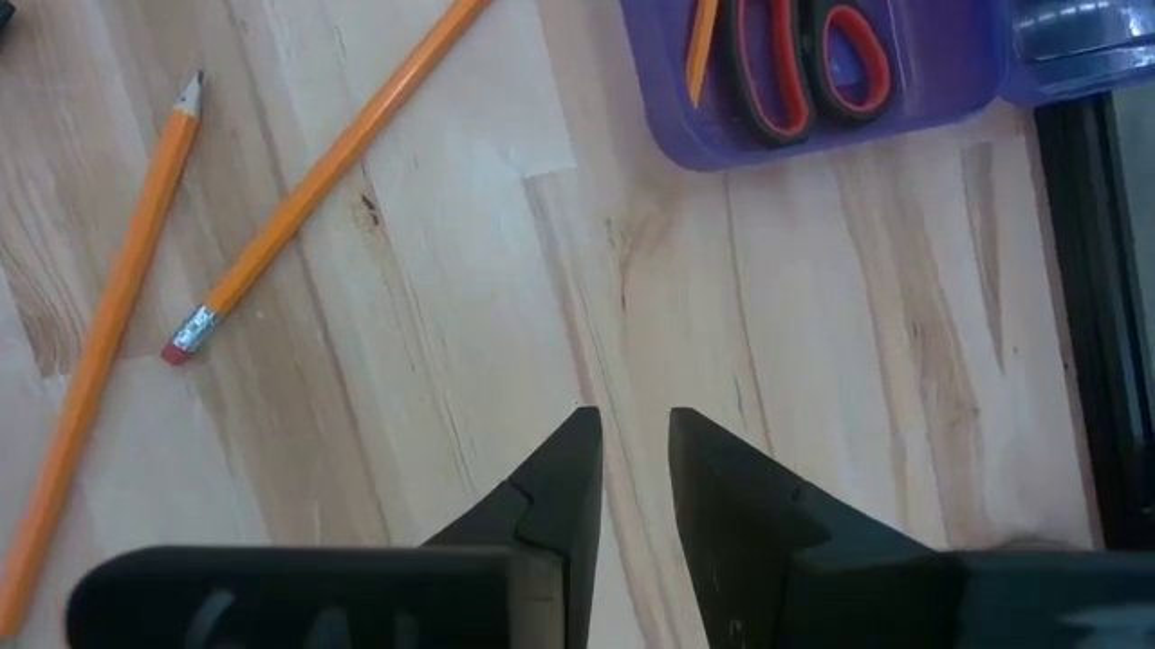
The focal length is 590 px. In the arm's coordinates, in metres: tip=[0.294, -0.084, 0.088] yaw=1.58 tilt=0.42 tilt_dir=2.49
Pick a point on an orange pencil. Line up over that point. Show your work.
Orange pencil: pixel (701, 44)
Where the gripper would land: (532, 373)
Error right in the picture ≈ 0.060 m
Error up in the picture ≈ 0.120 m
Picture right, in the arm's axes = (cos(yaw), sin(yaw)) = (cos(1.58), sin(1.58)) = (-0.009, 1.000)
Picture up, in the arm's axes = (-sin(yaw), cos(yaw)) = (-1.000, -0.009)
Move = error right * picture right + error up * picture up = 0.060 * (-0.009, 1.000) + 0.120 * (-1.000, -0.009) = (-0.121, 0.059) m
Goal = tip + move = (0.294, -0.084) + (-0.121, 0.059) = (0.173, -0.025) m
Length of the move = sqrt((-0.121)^2 + 0.059^2) = 0.135 m
Lined up to begin with (within 0.02 m)? 0.135 >= 0.02, so no
